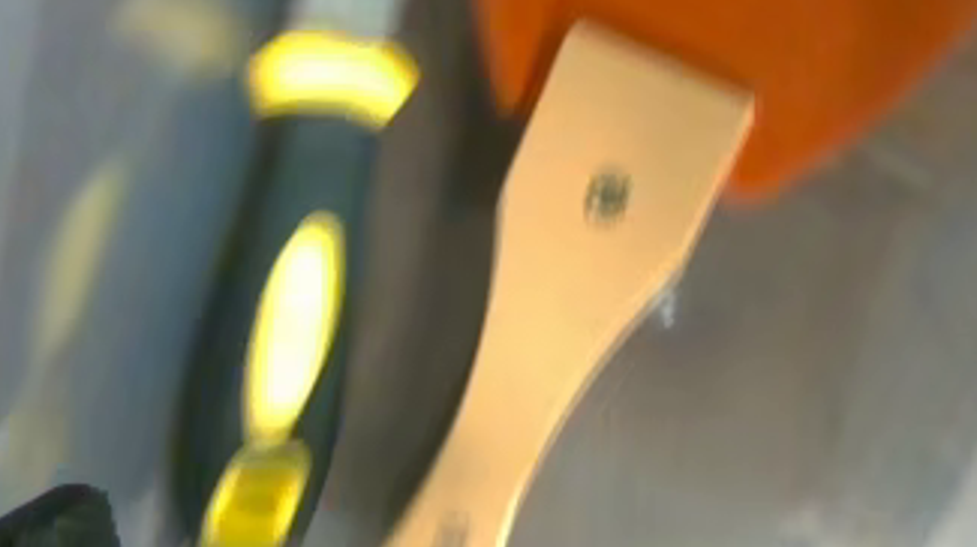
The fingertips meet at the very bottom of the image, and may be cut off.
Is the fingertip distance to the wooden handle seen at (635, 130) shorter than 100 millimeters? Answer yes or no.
yes
